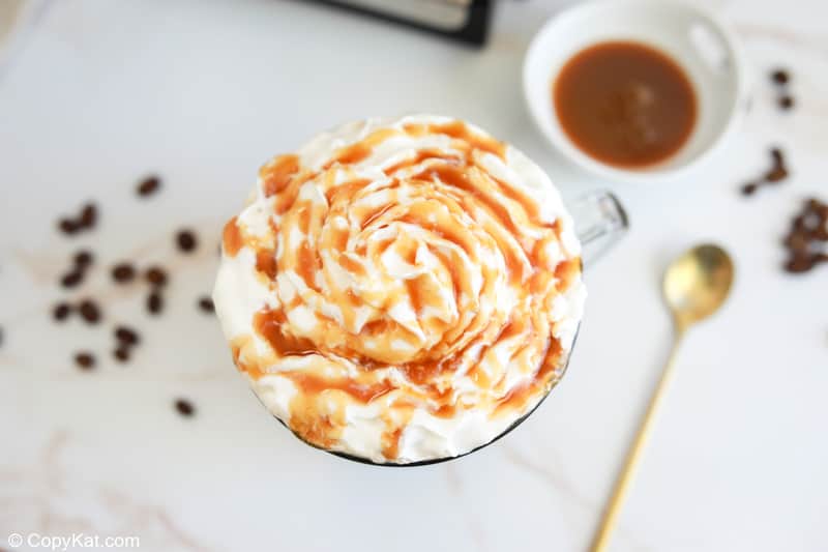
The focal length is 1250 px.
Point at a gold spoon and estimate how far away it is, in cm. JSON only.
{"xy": [686, 309], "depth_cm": 41.7}
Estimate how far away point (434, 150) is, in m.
0.354
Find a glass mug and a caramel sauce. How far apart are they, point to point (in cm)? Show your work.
Glass mug: pixel (595, 240), depth ≈ 39.5 cm
Caramel sauce: pixel (625, 104), depth ≈ 42.6 cm
Offset across the image ≈ 5.0 cm
Depth offset = 42.6 - 39.5 = 3.1 cm
Straight-line distance = sqrt(offset across the image^2 + depth offset^2) = sqrt(5.0^2 + 3.1^2) = 5.9 cm
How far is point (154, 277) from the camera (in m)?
0.420
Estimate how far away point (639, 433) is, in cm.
40.8
